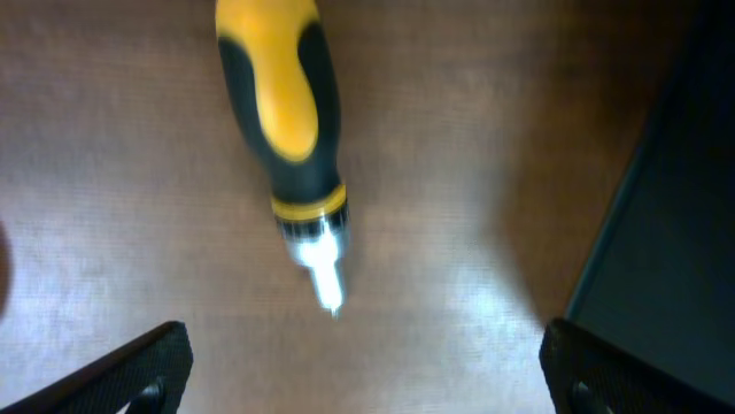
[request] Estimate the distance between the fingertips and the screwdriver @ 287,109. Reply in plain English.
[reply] The gap between the jaw tips and the screwdriver @ 287,109 is about 6.2 centimetres.
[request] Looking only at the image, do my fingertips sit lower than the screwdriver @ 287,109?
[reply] Yes.
